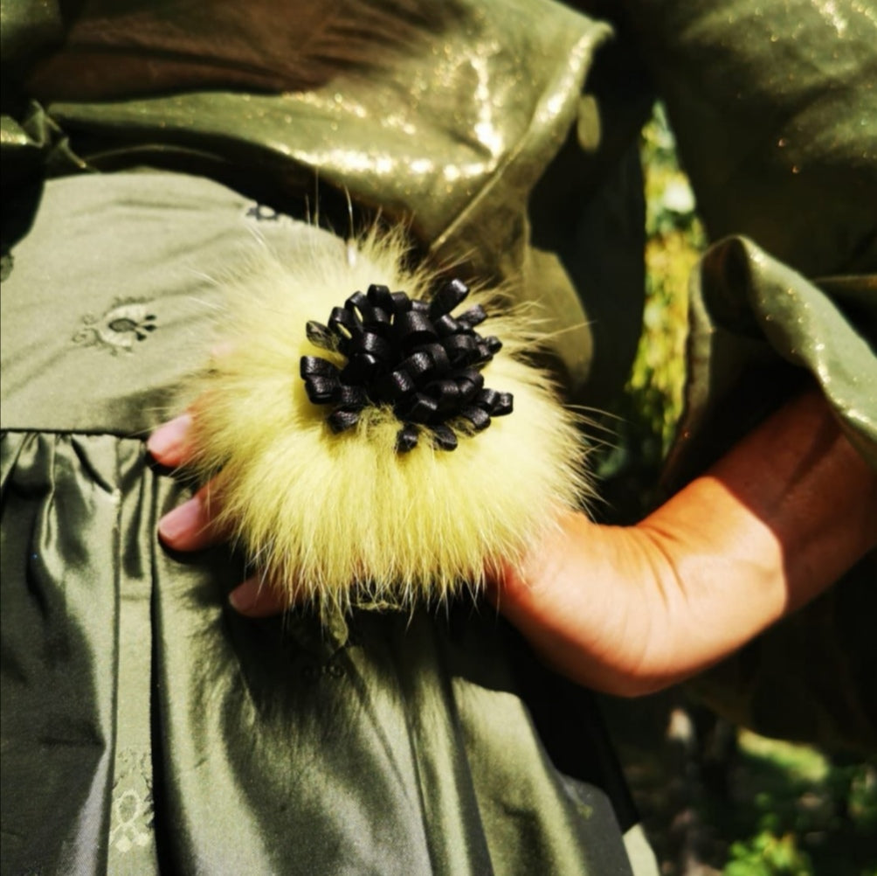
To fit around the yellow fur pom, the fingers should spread 120 mm.
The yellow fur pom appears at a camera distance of 459 mm.
